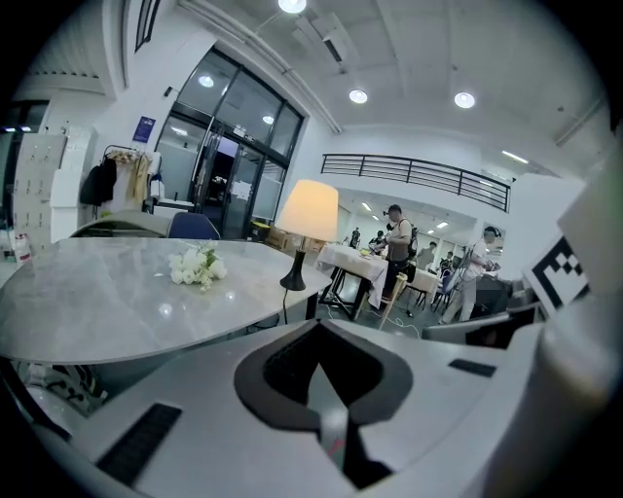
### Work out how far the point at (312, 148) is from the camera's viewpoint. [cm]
Looks like 447 centimetres.

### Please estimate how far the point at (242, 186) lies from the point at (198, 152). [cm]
Roughly 138 centimetres.

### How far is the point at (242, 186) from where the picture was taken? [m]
I'd say 3.50 metres.

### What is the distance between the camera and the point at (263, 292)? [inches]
I'd estimate 17 inches.

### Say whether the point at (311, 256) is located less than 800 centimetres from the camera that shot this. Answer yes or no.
yes

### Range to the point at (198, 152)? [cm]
Looks like 232 centimetres.

